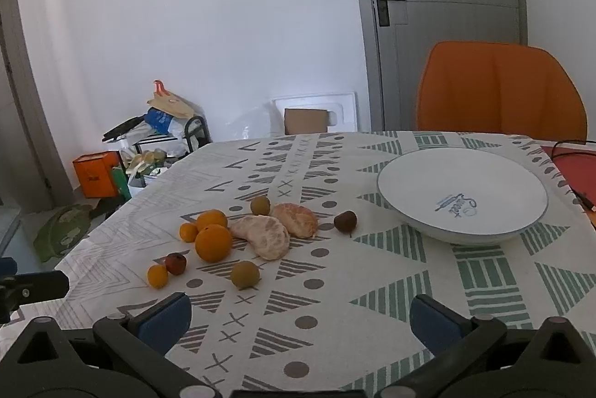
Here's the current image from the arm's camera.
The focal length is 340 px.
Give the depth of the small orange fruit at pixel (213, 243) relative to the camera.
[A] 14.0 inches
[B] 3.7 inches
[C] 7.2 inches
[A] 14.0 inches
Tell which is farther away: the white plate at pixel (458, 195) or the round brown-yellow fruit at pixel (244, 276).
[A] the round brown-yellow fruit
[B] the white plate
[B] the white plate
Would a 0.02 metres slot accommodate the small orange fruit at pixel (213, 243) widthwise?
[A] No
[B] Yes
[A] No
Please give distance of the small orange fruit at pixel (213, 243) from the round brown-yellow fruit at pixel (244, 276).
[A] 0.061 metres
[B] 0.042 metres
[A] 0.061 metres
